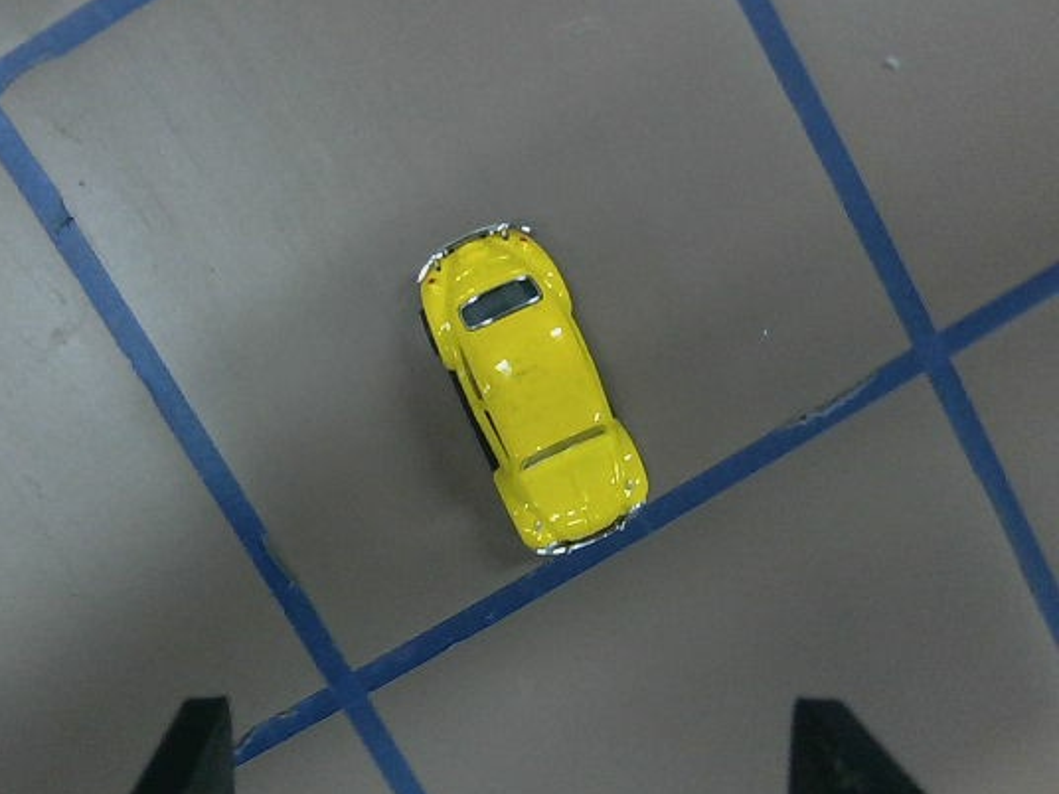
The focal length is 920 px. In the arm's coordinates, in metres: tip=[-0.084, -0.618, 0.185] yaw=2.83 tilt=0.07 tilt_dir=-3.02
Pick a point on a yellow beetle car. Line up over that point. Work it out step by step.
Yellow beetle car: pixel (570, 475)
Spot straight below the gripper: (443, 516)
Gap right in the image ≈ 0.039 m
Gap up in the image ≈ 0.019 m
Image right, in the arm's axes = (cos(yaw), sin(yaw)) = (cos(2.83), sin(2.83)) = (-0.952, 0.307)
Image up, in the arm's axes = (-sin(yaw), cos(yaw)) = (-0.307, -0.952)
Move = gap right · image right + gap up · image up = 0.039 · (-0.952, 0.307) + 0.019 · (-0.307, -0.952) = (-0.043, -0.006) m
Goal = tip + move = (-0.084, -0.618) + (-0.043, -0.006) = (-0.127, -0.624) m
Distance to move = √((-0.043)² + (-0.006)²) = 0.043 m
Lined up before the move (within 0.02 m)? 0.043 ≥ 0.02, so no
